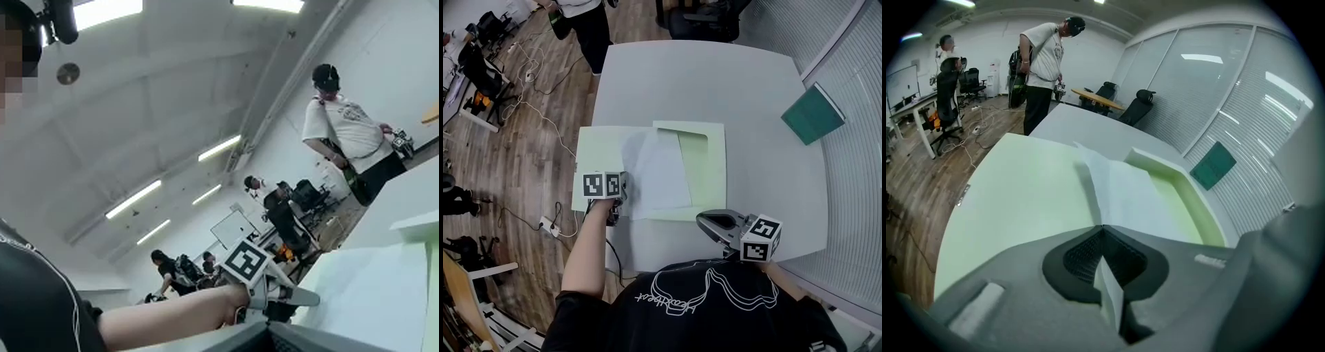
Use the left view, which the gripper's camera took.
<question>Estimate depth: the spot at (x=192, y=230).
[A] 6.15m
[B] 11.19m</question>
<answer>[A]</answer>
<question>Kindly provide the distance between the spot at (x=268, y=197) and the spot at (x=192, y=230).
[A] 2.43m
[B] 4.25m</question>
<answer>[B]</answer>
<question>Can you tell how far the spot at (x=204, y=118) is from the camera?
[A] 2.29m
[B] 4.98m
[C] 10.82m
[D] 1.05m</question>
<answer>[B]</answer>
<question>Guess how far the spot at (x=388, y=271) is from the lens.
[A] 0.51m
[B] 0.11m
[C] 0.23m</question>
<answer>[C]</answer>
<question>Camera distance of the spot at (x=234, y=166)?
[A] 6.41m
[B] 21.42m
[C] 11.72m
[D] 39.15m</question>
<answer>[A]</answer>
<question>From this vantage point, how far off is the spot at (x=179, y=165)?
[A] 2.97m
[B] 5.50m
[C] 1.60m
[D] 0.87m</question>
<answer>[B]</answer>
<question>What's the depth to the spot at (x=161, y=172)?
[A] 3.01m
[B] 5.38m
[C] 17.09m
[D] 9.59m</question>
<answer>[B]</answer>
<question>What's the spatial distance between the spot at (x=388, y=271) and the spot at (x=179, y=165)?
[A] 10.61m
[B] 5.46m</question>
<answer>[B]</answer>
